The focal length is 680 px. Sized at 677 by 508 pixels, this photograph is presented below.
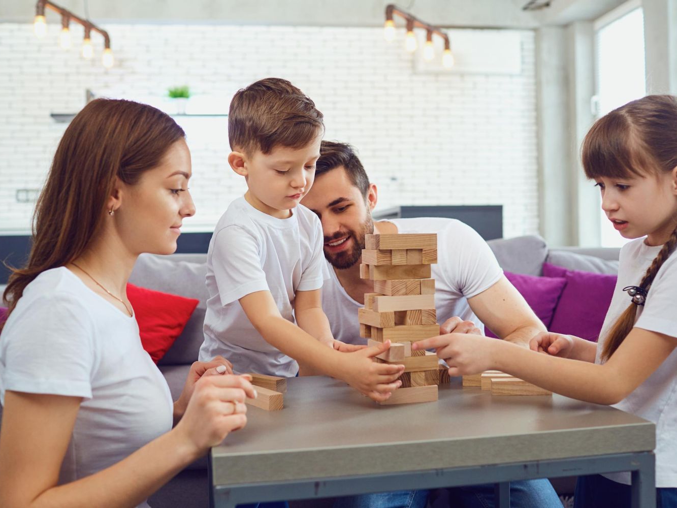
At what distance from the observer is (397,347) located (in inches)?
48.1

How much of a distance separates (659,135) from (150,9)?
23.5 ft

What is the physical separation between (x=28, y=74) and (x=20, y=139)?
74 cm

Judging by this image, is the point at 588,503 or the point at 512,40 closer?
the point at 588,503

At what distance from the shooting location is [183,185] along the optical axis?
1275 millimetres

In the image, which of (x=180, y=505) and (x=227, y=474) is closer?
(x=227, y=474)

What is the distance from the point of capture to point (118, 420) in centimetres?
113

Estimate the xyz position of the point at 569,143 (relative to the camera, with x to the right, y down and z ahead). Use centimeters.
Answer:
(274, -132, 805)

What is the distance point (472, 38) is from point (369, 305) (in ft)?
24.3

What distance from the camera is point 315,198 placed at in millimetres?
1999

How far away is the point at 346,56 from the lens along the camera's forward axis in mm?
8009

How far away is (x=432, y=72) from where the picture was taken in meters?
8.08

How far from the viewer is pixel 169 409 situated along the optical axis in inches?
49.0

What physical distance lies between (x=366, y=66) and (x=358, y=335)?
636 cm

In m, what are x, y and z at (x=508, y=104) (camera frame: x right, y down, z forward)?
(2.07, -1.82, 8.26)

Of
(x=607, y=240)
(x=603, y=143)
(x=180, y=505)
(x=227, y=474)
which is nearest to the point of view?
(x=227, y=474)

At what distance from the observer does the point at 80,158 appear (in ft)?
3.83

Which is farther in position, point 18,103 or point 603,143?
point 18,103

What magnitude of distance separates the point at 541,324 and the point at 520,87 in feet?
22.6

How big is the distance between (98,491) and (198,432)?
182mm

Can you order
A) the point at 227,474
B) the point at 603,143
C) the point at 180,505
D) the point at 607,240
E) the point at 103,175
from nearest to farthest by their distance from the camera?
the point at 227,474
the point at 103,175
the point at 603,143
the point at 180,505
the point at 607,240

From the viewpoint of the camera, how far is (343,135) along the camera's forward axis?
799cm

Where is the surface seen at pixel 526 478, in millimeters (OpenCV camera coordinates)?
(280, 333, 1006)
